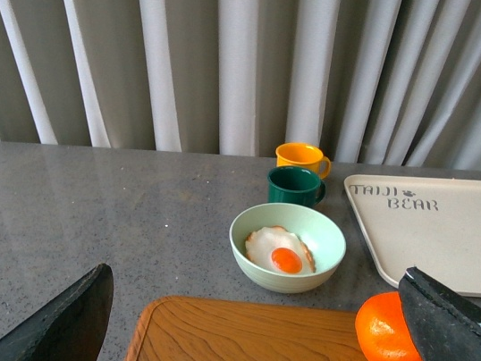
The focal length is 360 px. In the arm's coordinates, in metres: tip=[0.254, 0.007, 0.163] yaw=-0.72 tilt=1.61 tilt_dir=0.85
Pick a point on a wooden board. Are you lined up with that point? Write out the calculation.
Wooden board: pixel (202, 353)
Spot straight below the gripper: below the image
Gap right in the image ≈ -0.020 m
Gap up in the image ≈ 0.139 m
Image right, in the arm's axes = (cos(yaw), sin(yaw)) = (cos(-0.72), sin(-0.72)) = (0.752, -0.659)
Image up, in the arm's axes = (-sin(yaw), cos(yaw)) = (0.659, 0.752)
Move = gap right × image right + gap up × image up = -0.020 × (0.752, -0.659) + 0.139 × (0.659, 0.752) = (0.077, 0.118) m
Target = tip + move = (0.254, 0.007) + (0.077, 0.118) = (0.331, 0.125) m
Distance to move = √(0.077² + 0.118²) = 0.141 m
Lined up (within 0.02 m)? 0.141 ≥ 0.02, so no
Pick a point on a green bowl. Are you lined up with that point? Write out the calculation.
Green bowl: pixel (317, 231)
Spot straight below the gripper: below the image
Gap right in the image ≈ 0.114 m
Gap up in the image ≈ 0.290 m
Image right, in the arm's axes = (cos(yaw), sin(yaw)) = (cos(-0.72), sin(-0.72)) = (0.752, -0.659)
Image up, in the arm's axes = (-sin(yaw), cos(yaw)) = (0.659, 0.752)
Move = gap right × image right + gap up × image up = 0.114 × (0.752, -0.659) + 0.290 × (0.659, 0.752) = (0.277, 0.143) m
Target = tip + move = (0.254, 0.007) + (0.277, 0.143) = (0.531, 0.150) m
Distance to move = √(0.277² + 0.143²) = 0.312 m
Lined up (within 0.02 m)? 0.312 ≥ 0.02, so no
